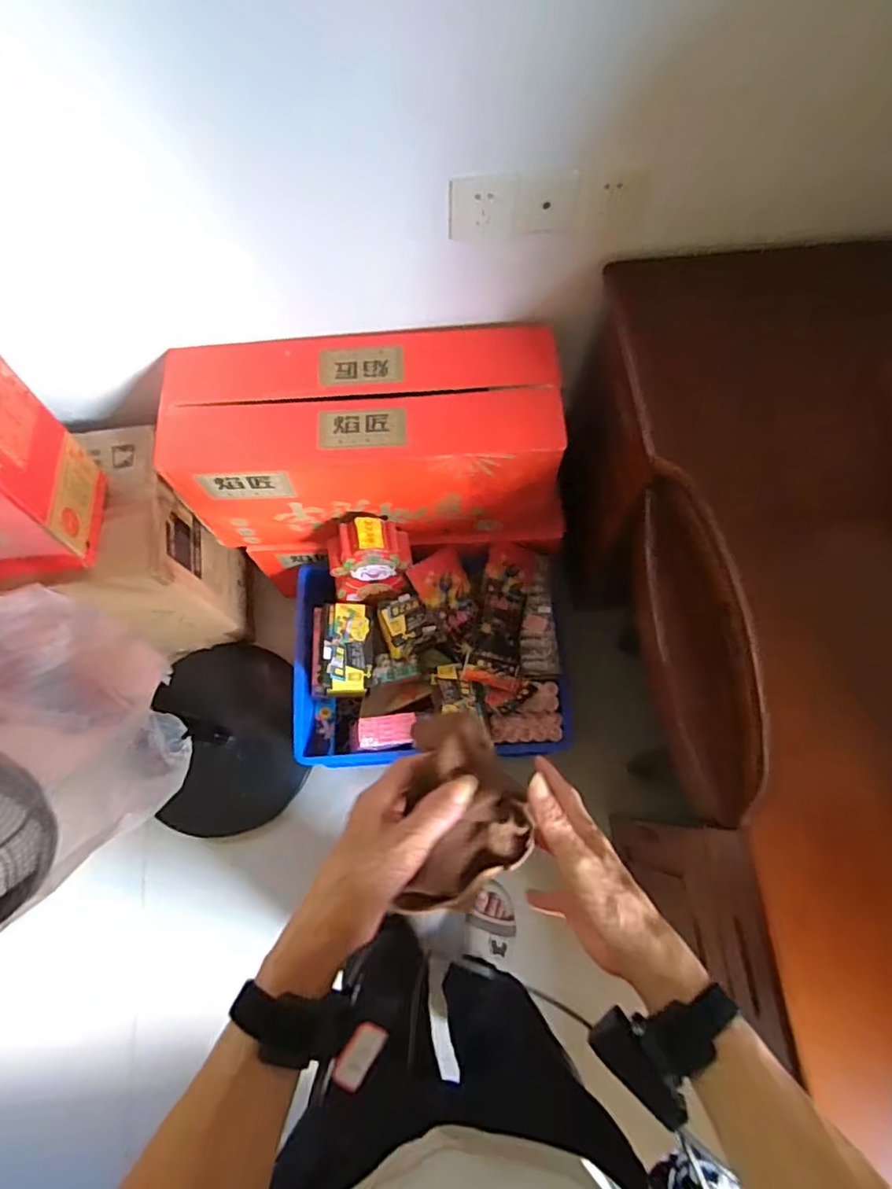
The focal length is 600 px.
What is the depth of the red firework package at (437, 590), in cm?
112.0
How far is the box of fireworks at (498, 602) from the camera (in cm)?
114.4
